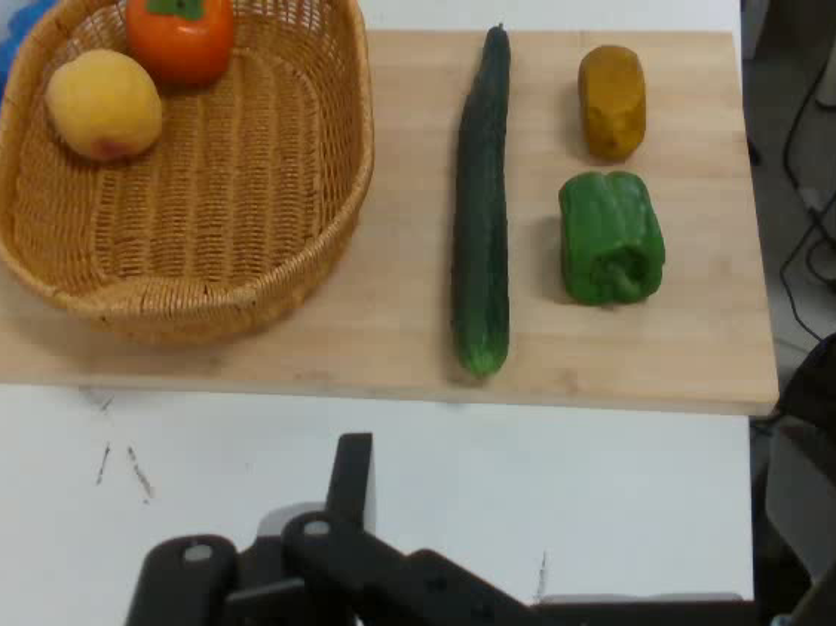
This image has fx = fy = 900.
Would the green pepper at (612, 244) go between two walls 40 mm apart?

No

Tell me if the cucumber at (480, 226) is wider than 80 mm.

No

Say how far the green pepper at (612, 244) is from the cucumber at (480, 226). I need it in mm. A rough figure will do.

That's roughly 94 mm.

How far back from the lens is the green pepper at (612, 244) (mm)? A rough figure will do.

Looks like 574 mm.

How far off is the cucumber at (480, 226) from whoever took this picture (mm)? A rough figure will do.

Maybe 618 mm.

